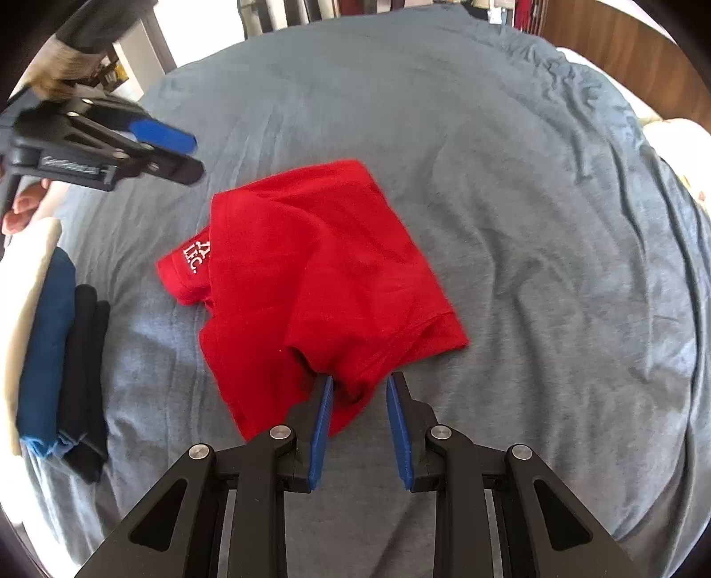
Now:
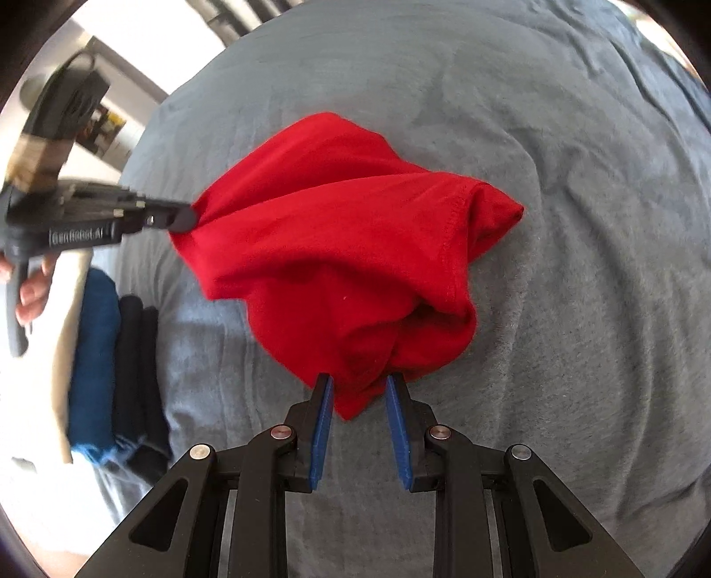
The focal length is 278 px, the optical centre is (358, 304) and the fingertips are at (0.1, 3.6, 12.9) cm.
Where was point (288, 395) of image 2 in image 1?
[231, 433]
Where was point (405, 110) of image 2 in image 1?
[391, 180]
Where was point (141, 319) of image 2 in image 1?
[94, 313]
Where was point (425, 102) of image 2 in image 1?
[412, 178]
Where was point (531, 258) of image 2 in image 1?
[465, 363]
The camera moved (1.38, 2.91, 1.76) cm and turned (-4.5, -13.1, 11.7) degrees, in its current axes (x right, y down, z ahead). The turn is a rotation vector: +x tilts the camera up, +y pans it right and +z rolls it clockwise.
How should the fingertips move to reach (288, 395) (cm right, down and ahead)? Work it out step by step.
Match in image 1: (231, 433)
Lens distortion: too large to triangulate
Depth ≈ 16.2 cm
Right of the camera ≈ -4.4 cm
Down from the camera ≈ 5.7 cm
From the fingertips = (right, down, depth) − fingertips = (-4.4, 5.7, 16.2) − (0.1, 3.6, 12.9) = (-4.5, 2.1, 3.3) cm
Between the fingers? no
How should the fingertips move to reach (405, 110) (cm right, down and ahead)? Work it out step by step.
Match in image 1: (391, 180)
Lens distortion: too large to triangulate
Depth ≈ 17.6 cm
Right of the camera ≈ 3.6 cm
Down from the camera ≈ -15.2 cm
From the fingertips = (right, down, depth) − fingertips = (3.6, -15.2, 17.6) − (0.1, 3.6, 12.9) = (3.5, -18.8, 4.7) cm
Between the fingers? no
